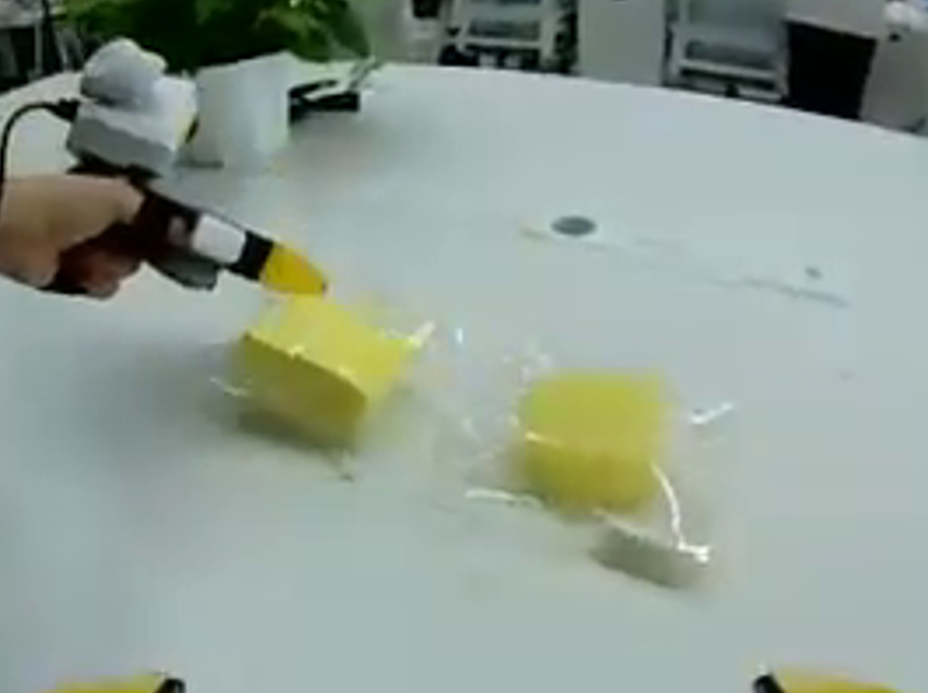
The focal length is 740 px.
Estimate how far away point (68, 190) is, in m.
0.364
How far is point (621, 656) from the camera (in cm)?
29.3
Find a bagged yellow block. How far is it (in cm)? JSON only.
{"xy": [316, 365], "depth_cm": 40.8}
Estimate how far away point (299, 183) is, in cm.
78.6
